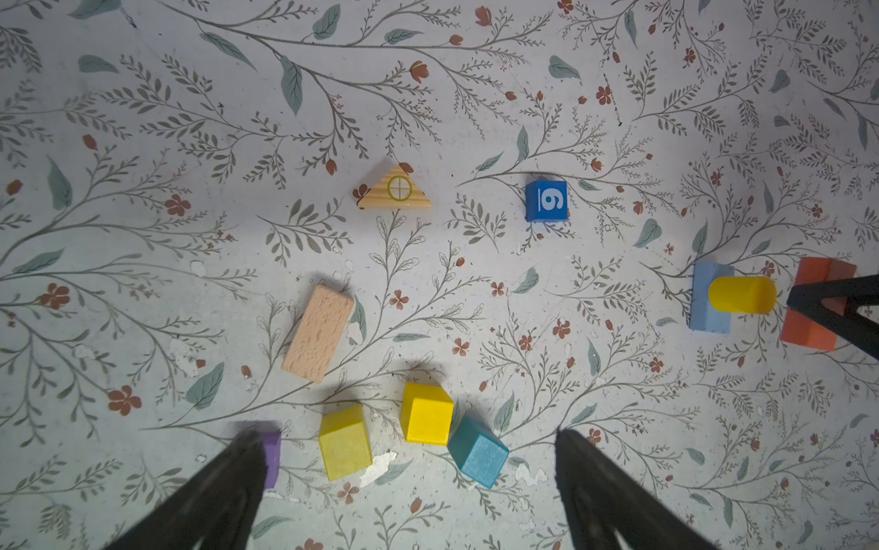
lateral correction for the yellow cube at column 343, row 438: left
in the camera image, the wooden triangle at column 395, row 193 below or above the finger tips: above
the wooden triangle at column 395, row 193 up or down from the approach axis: up
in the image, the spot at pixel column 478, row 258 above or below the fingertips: above
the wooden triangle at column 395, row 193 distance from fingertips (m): 0.17
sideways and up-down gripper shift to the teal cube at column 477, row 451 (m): 0.05 right, 0.12 down
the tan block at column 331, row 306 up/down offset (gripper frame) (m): 0.03 down
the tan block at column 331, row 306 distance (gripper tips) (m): 0.14
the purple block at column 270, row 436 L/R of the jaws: left
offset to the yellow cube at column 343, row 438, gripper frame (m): 0.05 left, 0.10 down, 0.08 forward
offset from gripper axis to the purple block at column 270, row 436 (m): 0.10 left, 0.11 down
